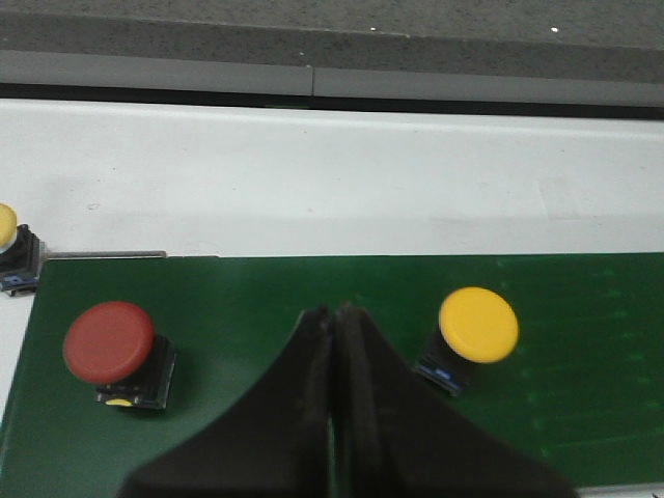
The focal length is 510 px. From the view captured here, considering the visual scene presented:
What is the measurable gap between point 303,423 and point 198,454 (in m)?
0.015

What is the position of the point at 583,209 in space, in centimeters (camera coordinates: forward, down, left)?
(45.2, -1.5, -22.1)

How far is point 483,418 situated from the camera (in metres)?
0.291

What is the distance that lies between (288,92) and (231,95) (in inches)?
2.16

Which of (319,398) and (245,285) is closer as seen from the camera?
(319,398)

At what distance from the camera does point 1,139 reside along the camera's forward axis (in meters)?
0.447

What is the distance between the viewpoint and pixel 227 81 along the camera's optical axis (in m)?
0.469

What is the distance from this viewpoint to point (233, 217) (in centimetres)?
42.3

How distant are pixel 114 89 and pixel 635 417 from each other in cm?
48.3

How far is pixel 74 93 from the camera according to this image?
0.476 meters

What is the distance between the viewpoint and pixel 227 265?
0.329 metres

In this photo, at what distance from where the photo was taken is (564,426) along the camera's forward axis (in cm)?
29.2

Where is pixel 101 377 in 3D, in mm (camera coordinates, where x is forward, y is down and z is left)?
(229, 68, 104)

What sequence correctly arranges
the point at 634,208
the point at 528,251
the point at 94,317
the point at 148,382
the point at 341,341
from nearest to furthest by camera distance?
1. the point at 341,341
2. the point at 94,317
3. the point at 148,382
4. the point at 528,251
5. the point at 634,208

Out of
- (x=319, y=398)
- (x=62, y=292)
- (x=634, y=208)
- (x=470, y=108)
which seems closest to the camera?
(x=319, y=398)

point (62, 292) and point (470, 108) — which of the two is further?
point (470, 108)

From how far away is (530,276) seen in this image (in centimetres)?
33.9

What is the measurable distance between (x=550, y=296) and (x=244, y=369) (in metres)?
0.200

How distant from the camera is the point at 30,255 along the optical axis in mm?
356

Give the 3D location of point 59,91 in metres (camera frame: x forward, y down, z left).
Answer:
(0.476, -0.125, 0.254)

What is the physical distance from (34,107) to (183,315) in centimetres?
28.9

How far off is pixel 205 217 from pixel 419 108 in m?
0.232

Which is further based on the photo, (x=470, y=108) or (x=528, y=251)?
(x=470, y=108)
